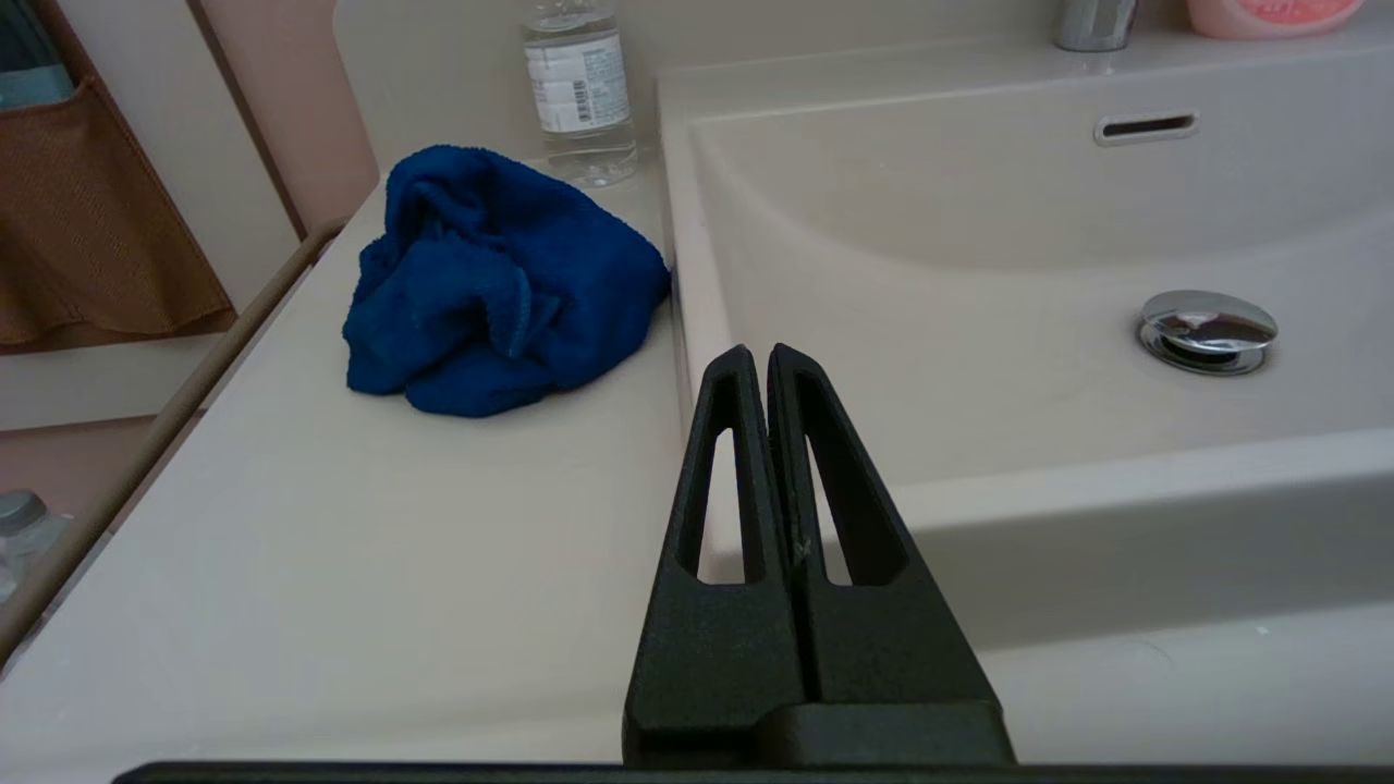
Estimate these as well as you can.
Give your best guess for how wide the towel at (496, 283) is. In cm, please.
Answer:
13.9
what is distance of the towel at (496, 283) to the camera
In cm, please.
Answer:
26.7
